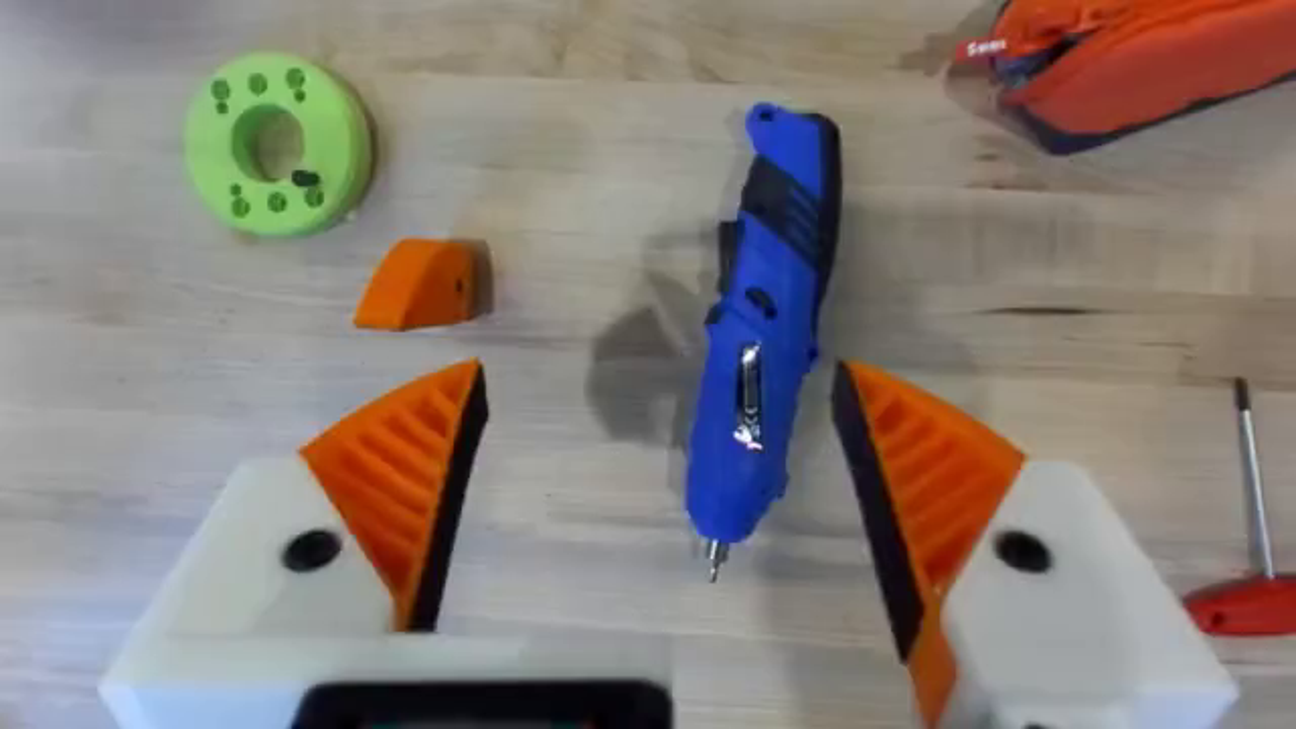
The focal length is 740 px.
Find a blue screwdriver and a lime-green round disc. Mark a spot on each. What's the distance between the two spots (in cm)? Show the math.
Blue screwdriver: at (780, 235), depth ≈ 33.4 cm
Lime-green round disc: at (268, 84), depth ≈ 35.7 cm
Offset in the image plane ≈ 25.5 cm
Depth offset = 35.7 - 33.4 = 2.3 cm
Distance = √(offset in the image plane² + depth offset²) = √(25.5² + 2.3²) = 25.6 cm
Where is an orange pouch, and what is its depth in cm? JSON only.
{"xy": [1108, 63], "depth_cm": 28.4}
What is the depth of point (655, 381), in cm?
38.1
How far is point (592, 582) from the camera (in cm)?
39.3
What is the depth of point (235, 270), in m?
0.388
